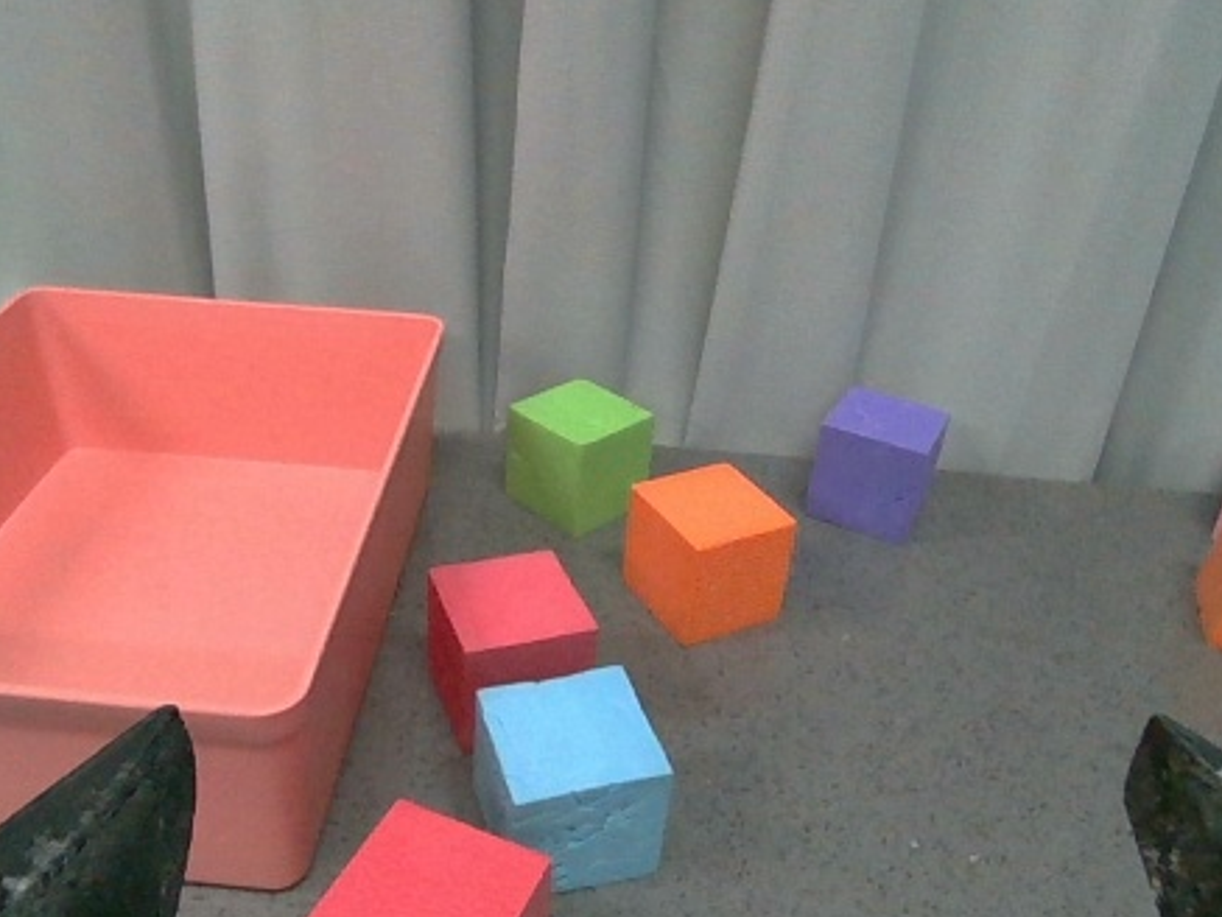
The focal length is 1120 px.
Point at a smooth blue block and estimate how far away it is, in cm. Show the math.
Position in the image: (571, 767)
Endpoints: (556, 681), (592, 885)
Apparent span = √((592 − 556)² + (885 − 681)²) = 207 px
Actual span ≈ 7.9 cm
Distance = focal length × actual span / apparent span = 1120 × 7.9 / 207 = 42.7 cm
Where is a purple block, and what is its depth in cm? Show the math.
Position in the image: (876, 440)
Endpoints: (856, 528), (893, 399)
Apparent span = √((893 − 856)² + (528 − 399)²) = 134 px
Actual span ≈ 7.8 cm
Distance = focal length × actual span / apparent span = 1120 × 7.8 / 134 = 65.2 cm
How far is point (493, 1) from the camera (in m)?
0.605
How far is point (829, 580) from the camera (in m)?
0.613
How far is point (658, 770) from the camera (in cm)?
40.6
